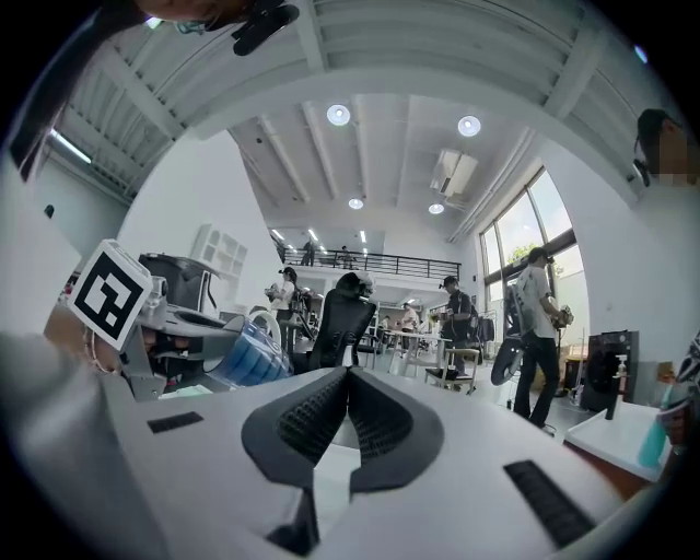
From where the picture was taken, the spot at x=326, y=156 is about 473.8 centimetres away.
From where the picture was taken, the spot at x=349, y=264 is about 652.7 centimetres away.
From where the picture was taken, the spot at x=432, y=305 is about 697.9 centimetres away.
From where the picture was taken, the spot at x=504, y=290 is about 369.0 centimetres away.
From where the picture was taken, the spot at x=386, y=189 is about 582.3 centimetres away.
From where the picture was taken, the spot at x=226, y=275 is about 251.7 centimetres away.
